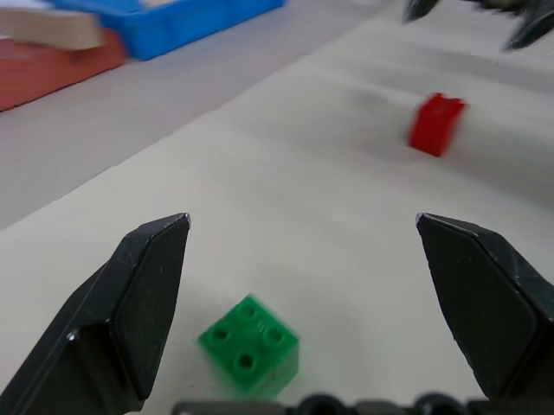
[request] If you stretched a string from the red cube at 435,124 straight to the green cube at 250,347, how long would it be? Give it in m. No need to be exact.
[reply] approximately 0.22 m
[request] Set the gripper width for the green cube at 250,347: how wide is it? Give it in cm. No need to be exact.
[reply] approximately 3 cm
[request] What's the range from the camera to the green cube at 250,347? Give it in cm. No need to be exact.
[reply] approximately 13 cm
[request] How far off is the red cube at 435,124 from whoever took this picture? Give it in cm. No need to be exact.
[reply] approximately 27 cm
